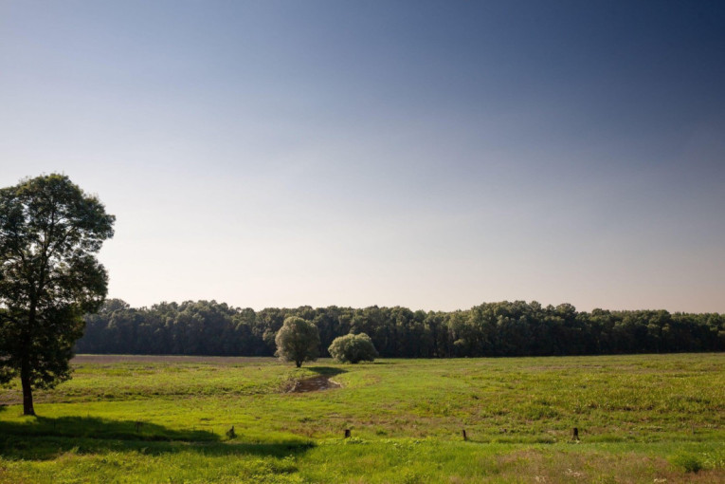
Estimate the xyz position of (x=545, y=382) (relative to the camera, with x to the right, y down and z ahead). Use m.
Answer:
(29.14, 22.42, 57.41)

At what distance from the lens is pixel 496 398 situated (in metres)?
46.7

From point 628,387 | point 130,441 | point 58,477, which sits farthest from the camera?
point 628,387

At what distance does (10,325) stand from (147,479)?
25939 mm

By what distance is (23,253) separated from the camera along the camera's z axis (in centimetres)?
3319

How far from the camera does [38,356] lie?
3294cm

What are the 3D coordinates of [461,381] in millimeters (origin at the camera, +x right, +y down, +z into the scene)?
(17312, 24552, 63281)

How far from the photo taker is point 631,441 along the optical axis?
28.5 meters

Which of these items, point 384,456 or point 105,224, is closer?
point 384,456

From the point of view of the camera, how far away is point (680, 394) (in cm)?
4400

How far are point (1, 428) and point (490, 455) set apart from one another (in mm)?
36370

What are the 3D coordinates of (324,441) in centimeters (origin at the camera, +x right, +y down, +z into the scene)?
(-273, 1437, 2595)

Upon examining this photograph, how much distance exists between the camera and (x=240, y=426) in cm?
3266

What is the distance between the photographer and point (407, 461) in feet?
68.5

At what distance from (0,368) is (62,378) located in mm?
4482

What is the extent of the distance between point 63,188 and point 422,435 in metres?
40.0

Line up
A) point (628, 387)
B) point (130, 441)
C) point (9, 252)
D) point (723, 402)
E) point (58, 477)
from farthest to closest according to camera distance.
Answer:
point (628, 387), point (723, 402), point (9, 252), point (130, 441), point (58, 477)

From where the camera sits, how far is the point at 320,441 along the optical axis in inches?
1025

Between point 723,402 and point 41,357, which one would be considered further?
point 723,402

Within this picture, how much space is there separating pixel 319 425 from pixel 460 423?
1359 centimetres

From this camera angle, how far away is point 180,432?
29516 millimetres

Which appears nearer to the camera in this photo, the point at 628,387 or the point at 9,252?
the point at 9,252

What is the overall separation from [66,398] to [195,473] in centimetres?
4240
